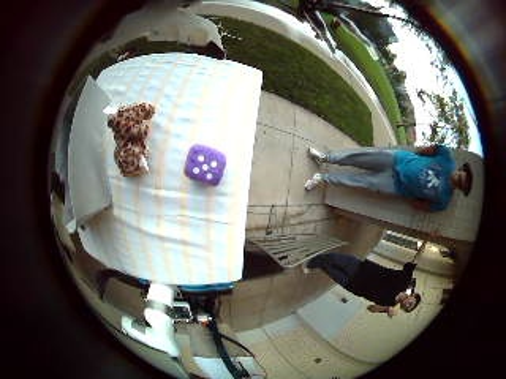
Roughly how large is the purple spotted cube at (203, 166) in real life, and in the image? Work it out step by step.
Actual span ≈ 6.2 cm
Opposite edges: (199, 180), (210, 148)
Span in pixels = √((210 - 199)² + (180 - 148)²) = 34 px
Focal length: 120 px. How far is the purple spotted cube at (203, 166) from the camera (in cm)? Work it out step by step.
Depth = focal length · actual span / span in pixels = 120 · 6.2 / 34 = 21.9 cm
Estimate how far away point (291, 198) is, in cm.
132.0
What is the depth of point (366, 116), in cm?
228.8
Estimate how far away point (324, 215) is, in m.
1.62
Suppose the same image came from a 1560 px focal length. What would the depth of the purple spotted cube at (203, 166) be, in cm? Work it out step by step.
Depth = focal length · actual span / span in pixels = 1560 · 6.2 / 34 = 284.5 cm
